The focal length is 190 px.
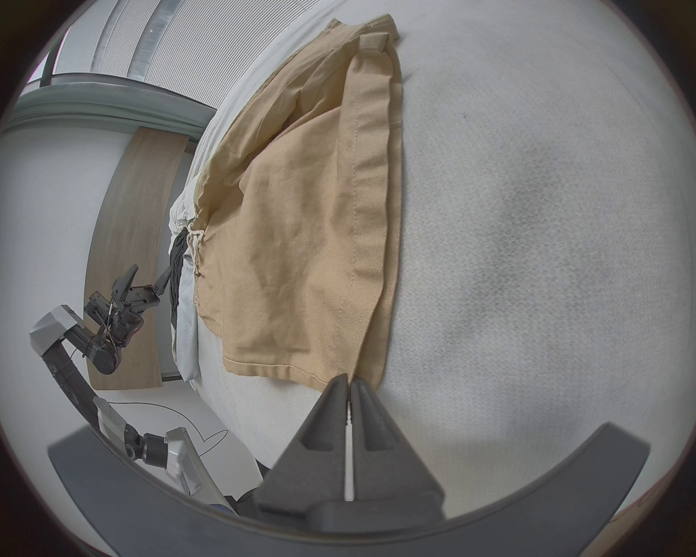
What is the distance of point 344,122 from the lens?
0.313 ft

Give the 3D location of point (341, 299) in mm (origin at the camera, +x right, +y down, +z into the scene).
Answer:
(-3, 11, 100)

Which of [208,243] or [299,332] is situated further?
[208,243]

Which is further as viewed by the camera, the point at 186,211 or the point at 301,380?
the point at 186,211

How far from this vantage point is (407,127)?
0.269 ft

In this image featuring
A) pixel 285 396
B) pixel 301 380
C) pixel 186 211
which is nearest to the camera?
pixel 301 380

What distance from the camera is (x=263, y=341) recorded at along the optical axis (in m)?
0.121

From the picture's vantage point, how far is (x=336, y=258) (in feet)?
0.351

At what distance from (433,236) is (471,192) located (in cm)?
2.6

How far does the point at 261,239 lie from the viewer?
12.2 cm

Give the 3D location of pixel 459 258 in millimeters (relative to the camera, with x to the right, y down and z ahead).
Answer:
(46, -9, 69)

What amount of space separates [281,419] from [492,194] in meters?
0.221

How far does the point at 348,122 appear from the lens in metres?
0.094

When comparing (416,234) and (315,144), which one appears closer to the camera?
(416,234)

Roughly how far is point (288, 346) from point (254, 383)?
105 millimetres

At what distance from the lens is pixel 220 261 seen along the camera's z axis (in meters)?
0.249

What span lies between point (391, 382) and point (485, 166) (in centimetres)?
10.8

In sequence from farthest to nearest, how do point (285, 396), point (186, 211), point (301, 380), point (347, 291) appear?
point (186, 211) > point (285, 396) > point (301, 380) > point (347, 291)

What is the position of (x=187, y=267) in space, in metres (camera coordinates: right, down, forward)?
(-0.403, -0.029, 0.386)

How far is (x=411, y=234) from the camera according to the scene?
0.272 ft

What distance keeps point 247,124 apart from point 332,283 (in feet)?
0.599

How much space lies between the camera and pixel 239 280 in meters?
0.124

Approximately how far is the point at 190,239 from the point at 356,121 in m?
0.415
